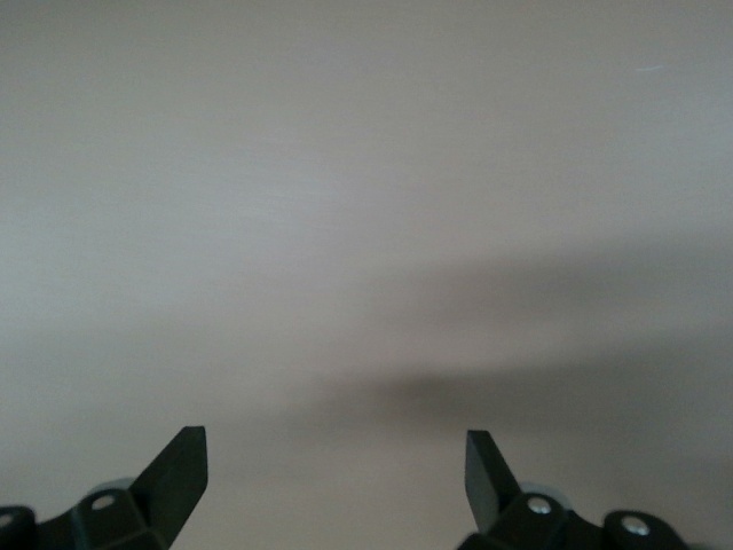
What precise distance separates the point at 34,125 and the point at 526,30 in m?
0.29

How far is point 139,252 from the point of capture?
0.27 m

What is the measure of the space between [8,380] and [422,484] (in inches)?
10.73

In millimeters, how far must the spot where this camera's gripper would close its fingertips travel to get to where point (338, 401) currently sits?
97

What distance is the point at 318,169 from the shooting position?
0.25 metres

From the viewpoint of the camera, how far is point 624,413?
240 millimetres

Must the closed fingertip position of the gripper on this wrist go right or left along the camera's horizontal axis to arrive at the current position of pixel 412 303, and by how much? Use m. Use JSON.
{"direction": "right", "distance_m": 0.035}

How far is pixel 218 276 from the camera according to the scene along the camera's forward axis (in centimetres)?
26.1

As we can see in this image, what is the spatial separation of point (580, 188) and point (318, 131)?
143mm

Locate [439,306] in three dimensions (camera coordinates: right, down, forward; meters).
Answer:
(0.039, 0.016, 0.247)

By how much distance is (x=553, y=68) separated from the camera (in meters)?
0.23

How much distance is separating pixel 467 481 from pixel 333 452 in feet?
0.44

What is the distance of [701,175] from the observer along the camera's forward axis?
223 millimetres

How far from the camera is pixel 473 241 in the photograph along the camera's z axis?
0.790ft

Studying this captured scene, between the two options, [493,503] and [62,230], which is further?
[62,230]

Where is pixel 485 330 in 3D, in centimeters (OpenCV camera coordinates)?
(6.4, 3.0, 24.5)

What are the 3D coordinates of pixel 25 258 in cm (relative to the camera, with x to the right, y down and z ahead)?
(-21.6, -1.2, 27.6)

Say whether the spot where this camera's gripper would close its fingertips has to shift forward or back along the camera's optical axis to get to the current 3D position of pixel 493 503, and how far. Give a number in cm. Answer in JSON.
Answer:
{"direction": "back", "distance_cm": 4.8}

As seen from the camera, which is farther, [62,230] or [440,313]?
[62,230]

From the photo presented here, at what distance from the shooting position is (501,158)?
23.5cm

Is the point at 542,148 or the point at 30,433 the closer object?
the point at 542,148

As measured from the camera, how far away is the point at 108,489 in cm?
11.0

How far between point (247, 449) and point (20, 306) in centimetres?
17.2

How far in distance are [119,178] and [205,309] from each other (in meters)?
0.09

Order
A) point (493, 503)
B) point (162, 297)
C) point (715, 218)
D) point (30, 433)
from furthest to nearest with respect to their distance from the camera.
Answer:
point (30, 433)
point (162, 297)
point (715, 218)
point (493, 503)

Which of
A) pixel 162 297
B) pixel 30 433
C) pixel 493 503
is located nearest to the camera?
pixel 493 503

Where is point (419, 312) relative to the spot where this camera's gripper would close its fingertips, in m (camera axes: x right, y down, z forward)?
(0.039, -0.040, 0.084)
